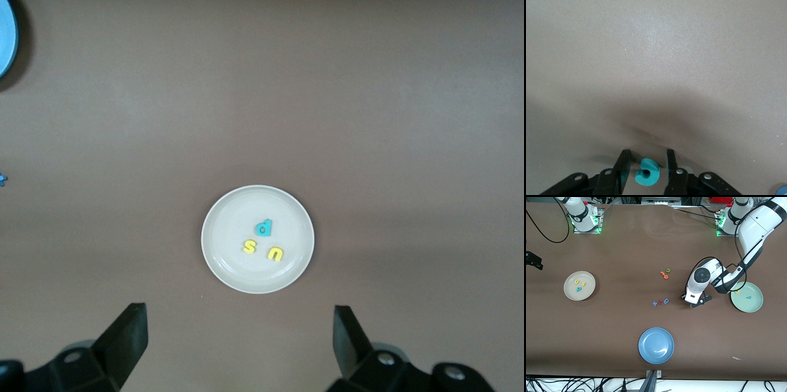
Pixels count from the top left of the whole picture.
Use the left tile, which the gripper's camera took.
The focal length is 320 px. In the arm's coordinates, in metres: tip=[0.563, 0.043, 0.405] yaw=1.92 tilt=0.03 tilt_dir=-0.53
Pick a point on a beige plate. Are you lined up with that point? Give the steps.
Beige plate: pixel (221, 262)
Spot straight below the gripper: (260, 200)
Offset right in the picture ≈ -0.074 m
Offset up in the picture ≈ -0.112 m
Picture right, in the arm's axes = (cos(yaw), sin(yaw)) = (cos(1.92), sin(1.92)) = (-0.342, 0.940)
Picture up, in the arm's axes = (-sin(yaw), cos(yaw)) = (-0.940, -0.342)
Move = offset right × picture right + offset up × picture up = -0.074 × (-0.342, 0.940) + (-0.112) × (-0.940, -0.342) = (0.131, -0.031) m
Target = tip + move = (0.563, 0.043) + (0.131, -0.031) = (0.694, 0.012) m
Distance to move = √(0.131² + (-0.031)²) = 0.135 m
Lined up (within 0.02 m)? 0.135 ≥ 0.02, so no
